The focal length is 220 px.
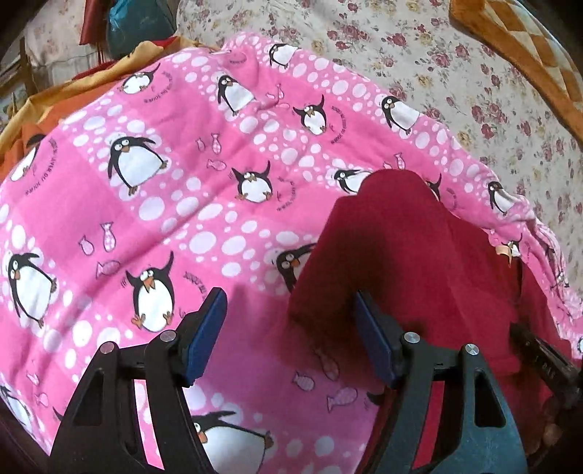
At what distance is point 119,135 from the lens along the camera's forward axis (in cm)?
13.6

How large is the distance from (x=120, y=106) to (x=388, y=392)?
32.0cm

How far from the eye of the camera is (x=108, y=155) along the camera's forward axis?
0.128 meters

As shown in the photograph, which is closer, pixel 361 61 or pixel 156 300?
pixel 156 300

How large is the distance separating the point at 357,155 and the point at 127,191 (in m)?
0.261

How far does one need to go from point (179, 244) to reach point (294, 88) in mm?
251

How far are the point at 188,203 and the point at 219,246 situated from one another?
0.049m

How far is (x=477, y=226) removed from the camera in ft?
0.772

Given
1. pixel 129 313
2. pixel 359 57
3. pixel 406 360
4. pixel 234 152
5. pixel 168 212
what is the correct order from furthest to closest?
1. pixel 359 57
2. pixel 234 152
3. pixel 168 212
4. pixel 129 313
5. pixel 406 360

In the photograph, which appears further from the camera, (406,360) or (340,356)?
(340,356)

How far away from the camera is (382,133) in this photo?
24.6 cm

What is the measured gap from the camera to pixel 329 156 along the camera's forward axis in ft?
0.862

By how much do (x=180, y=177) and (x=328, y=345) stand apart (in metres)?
0.178

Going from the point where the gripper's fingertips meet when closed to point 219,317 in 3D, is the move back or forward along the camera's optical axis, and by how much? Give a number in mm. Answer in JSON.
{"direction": "back", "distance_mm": 28}

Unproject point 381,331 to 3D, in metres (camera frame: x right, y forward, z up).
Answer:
(0.037, 0.080, -0.037)

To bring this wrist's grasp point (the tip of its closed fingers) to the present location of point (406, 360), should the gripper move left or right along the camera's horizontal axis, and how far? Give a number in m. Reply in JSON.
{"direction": "right", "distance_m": 0.043}

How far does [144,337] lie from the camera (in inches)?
4.67

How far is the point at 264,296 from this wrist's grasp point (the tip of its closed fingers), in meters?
0.023

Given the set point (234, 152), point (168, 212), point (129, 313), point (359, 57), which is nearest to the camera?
point (129, 313)

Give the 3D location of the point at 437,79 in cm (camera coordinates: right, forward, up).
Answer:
(22.1, 21.4, 23.8)

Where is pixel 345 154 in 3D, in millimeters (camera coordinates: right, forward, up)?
(73, 268, 109)

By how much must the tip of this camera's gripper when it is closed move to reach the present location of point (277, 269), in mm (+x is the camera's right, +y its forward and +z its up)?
(-8, 31, 13)

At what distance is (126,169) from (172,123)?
0.067 metres

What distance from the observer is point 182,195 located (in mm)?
177

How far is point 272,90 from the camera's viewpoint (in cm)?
26.1

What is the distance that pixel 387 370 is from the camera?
6.5 centimetres

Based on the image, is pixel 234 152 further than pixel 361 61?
No
